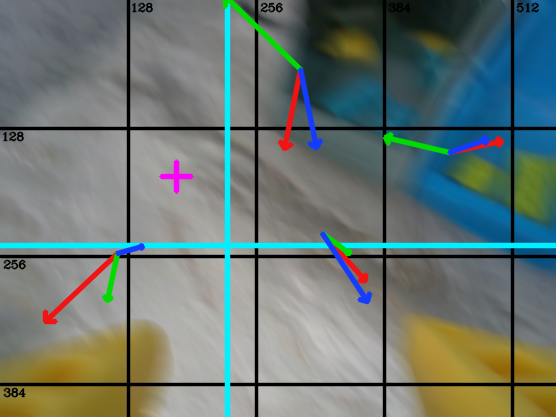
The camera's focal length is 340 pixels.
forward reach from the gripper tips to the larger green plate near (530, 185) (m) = 0.211
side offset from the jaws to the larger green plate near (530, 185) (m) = right: 0.225
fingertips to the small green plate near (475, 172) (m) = 0.285
